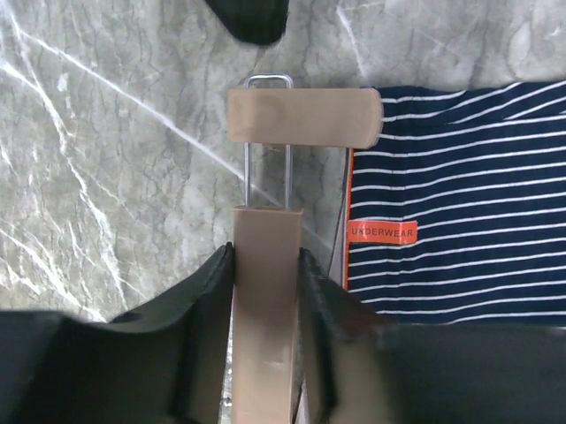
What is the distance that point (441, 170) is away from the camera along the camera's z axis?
0.478ft

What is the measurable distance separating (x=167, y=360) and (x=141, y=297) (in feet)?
0.417

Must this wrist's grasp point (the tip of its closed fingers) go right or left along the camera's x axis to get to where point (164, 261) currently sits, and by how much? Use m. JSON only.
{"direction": "left", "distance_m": 0.052}

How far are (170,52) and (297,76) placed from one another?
60 millimetres

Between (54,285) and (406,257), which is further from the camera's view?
(54,285)

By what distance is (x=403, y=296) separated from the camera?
6.04 inches

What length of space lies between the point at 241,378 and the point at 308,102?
0.119 metres

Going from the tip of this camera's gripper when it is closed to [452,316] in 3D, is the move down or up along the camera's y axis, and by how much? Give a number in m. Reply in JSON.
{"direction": "down", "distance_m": 0.028}

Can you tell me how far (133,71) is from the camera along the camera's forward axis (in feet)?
0.532

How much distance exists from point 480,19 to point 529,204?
0.261 feet

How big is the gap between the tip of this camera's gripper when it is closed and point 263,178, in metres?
0.036

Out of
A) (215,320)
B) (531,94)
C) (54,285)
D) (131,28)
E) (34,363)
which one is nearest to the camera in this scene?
(34,363)

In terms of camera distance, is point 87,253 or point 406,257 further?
point 87,253

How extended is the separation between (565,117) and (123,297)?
21.7 centimetres

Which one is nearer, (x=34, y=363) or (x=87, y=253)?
(x=34, y=363)

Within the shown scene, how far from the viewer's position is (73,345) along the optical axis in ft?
0.131

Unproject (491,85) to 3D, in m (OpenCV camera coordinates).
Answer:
(0.088, -0.054, 0.144)

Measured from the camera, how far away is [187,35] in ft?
0.515

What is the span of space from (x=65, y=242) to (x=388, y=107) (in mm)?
171

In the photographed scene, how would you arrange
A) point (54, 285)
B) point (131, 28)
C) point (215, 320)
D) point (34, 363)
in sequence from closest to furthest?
point (34, 363) → point (215, 320) → point (131, 28) → point (54, 285)

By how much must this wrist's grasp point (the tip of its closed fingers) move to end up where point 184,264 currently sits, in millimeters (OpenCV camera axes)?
(-42, 7, 22)

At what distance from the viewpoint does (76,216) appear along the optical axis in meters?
0.175

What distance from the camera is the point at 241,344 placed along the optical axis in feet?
0.485

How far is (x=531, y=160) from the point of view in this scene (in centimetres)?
14.2

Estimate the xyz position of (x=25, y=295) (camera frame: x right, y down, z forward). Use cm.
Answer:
(-13.9, 4.4, 18.5)

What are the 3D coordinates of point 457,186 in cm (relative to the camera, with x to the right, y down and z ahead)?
(7.5, -1.2, 14.6)

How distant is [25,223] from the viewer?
180mm
